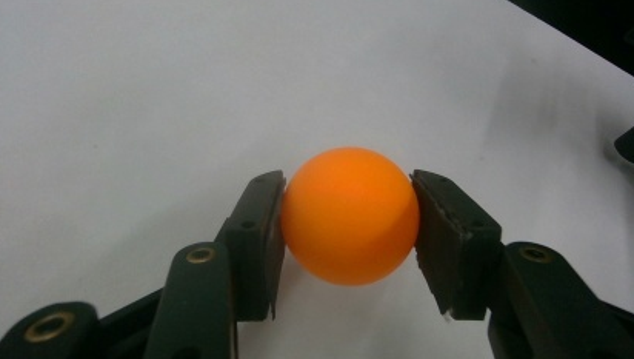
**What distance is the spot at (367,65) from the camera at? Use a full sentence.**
Along the camera's viewing axis, the spot at (367,65) is 0.214 metres out.

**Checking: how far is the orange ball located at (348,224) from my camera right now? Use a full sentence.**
In this image, the depth of the orange ball located at (348,224) is roughly 0.075 metres.

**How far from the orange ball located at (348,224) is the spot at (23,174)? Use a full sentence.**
A straight line from the spot at (23,174) to the orange ball located at (348,224) would be 0.125 metres long.

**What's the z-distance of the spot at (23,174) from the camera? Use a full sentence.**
The camera depth at the spot at (23,174) is 0.122 metres.

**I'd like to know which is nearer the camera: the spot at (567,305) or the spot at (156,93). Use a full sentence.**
Between the spot at (567,305) and the spot at (156,93), the lens is nearest to the spot at (567,305).

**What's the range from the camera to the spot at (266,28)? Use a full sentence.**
The camera depth at the spot at (266,28) is 0.206 metres.

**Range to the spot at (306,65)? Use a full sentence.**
Looking through the camera, the spot at (306,65) is about 0.198 metres away.

